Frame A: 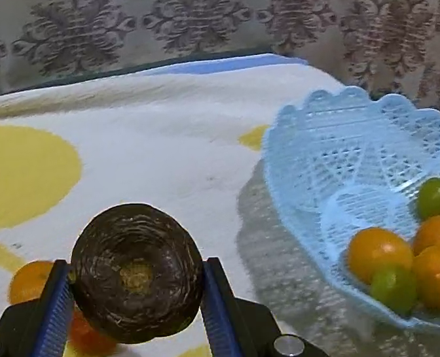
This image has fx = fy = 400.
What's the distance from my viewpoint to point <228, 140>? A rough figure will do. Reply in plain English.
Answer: I'd estimate 0.33 m.
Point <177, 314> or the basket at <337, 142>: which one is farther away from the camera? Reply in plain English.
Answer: The basket at <337, 142>.
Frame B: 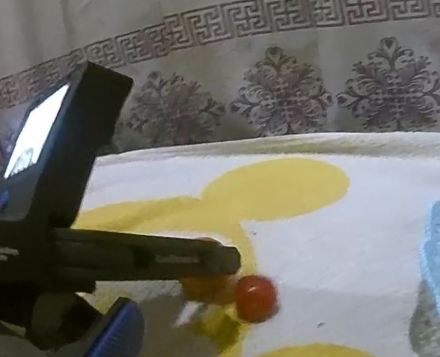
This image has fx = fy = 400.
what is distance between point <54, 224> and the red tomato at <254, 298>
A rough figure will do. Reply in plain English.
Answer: roughly 0.13 m
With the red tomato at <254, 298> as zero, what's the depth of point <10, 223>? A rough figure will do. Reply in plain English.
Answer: -0.09 m.
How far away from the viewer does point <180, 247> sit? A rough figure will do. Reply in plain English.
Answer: Looks like 0.18 m.
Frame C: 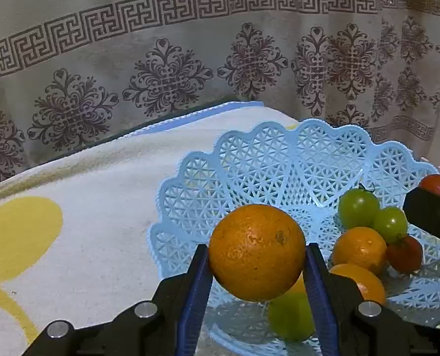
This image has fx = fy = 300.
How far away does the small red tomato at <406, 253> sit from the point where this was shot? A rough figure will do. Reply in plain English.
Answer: 0.16 m from the camera.
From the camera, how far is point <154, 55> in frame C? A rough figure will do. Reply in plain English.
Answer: About 0.42 m.
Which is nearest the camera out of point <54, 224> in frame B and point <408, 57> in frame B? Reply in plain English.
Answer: I'd say point <54, 224> in frame B.
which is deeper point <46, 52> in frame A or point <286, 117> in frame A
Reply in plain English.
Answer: Point <46, 52> in frame A is the farther one.
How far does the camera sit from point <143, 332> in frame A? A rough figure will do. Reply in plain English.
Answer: 0.10 m or so.
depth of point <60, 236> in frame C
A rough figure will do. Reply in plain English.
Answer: The camera is 0.26 m from point <60, 236> in frame C.
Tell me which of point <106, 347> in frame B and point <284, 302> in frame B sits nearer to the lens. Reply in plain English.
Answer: Point <106, 347> in frame B, it seems.
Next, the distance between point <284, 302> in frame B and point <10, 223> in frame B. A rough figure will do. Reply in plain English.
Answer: About 0.17 m apart.
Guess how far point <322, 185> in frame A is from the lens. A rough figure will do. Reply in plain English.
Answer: Somewhere near 0.30 m.
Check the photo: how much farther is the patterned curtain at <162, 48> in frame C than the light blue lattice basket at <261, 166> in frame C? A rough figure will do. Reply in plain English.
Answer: I'd say 0.15 m.
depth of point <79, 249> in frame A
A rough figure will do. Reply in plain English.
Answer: Roughly 0.11 m.
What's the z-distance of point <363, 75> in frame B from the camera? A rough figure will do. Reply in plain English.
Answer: It's roughly 0.45 m from the lens.
